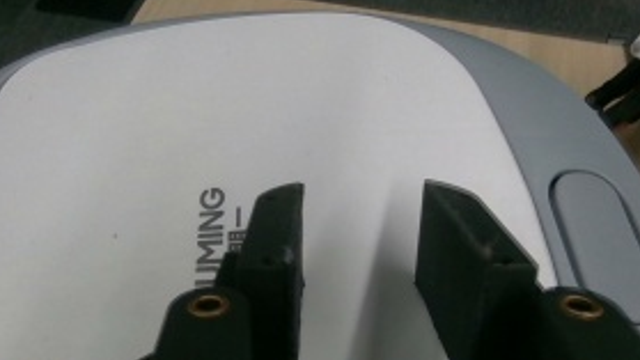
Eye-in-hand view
Query: Is a rightward sweep from the image centre the one that risks meeting the grey push button seen at column 604, row 246? Return JSON.
Result: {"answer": "yes"}
Query: For someone standing opposite the camera and facing it, is the lid seen at column 83, row 168 to their left or right of the grey push button seen at column 604, row 246? Return JSON.
Result: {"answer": "right"}
